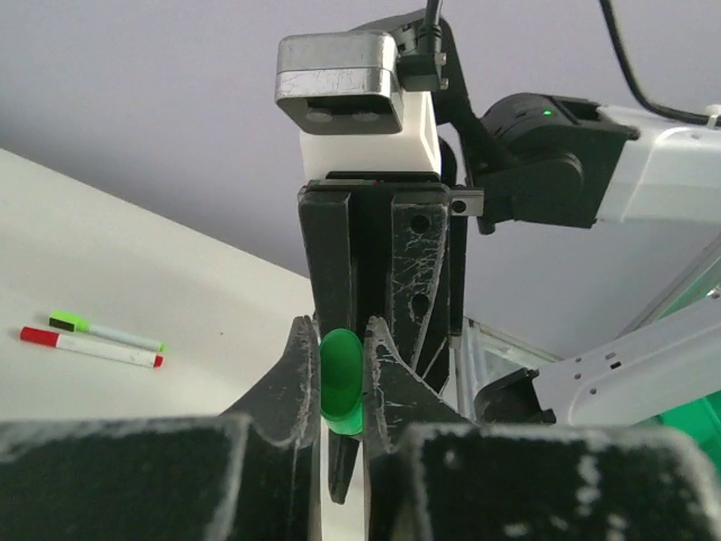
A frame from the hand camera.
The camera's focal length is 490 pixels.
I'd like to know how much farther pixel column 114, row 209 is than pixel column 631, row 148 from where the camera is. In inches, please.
13.9 inches
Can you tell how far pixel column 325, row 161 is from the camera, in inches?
8.1 inches
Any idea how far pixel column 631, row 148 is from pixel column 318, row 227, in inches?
6.8 inches
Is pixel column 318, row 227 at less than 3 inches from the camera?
no
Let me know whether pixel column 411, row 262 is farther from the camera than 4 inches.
yes
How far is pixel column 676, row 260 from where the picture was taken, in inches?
26.1 inches
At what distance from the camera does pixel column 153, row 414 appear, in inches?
16.5 inches
